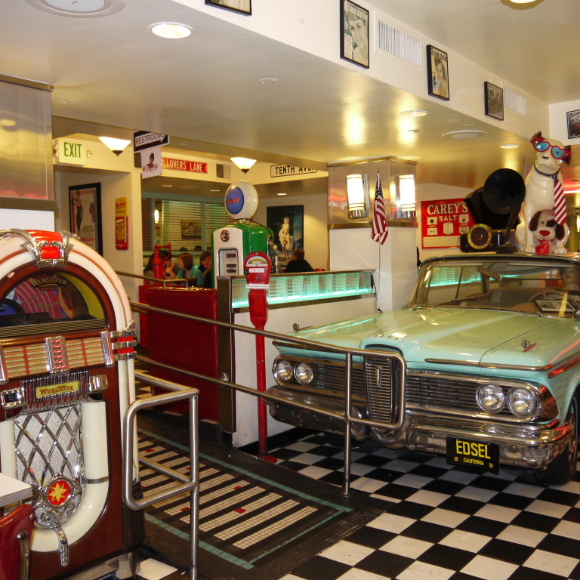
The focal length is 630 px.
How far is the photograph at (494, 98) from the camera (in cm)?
434.0
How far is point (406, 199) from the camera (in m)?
5.559
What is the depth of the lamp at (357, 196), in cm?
564.7
